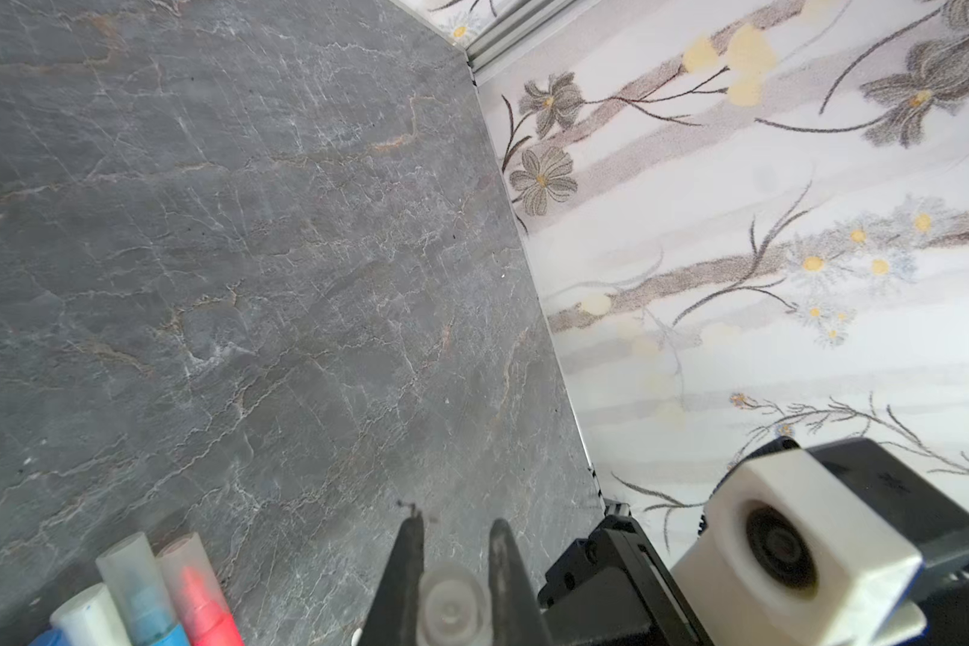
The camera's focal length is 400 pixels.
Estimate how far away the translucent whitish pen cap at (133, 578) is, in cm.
14.1
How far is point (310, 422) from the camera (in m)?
0.23
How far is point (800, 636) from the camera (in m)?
0.10
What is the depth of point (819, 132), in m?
0.47
